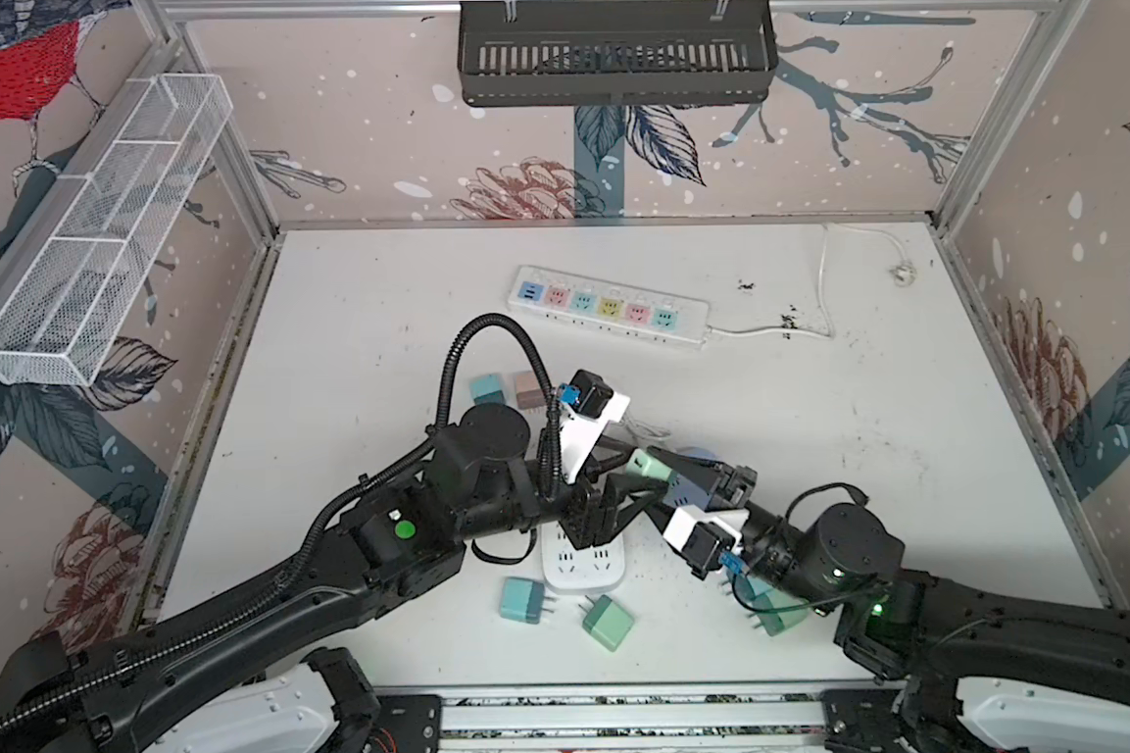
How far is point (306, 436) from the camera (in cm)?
98.2
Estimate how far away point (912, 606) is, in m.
0.603
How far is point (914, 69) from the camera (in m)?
1.057
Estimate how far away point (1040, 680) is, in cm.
53.1
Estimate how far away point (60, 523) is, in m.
0.808
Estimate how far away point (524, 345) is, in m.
0.591
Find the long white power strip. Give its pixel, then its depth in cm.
(604, 304), 108.8 cm
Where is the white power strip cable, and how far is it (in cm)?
(861, 229), 120.0 cm
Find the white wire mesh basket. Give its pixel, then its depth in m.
(84, 287), 0.745 m
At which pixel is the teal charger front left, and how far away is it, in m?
(523, 600), 0.820 m
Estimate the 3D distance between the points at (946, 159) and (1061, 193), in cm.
23.7
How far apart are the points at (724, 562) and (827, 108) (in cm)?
78.9
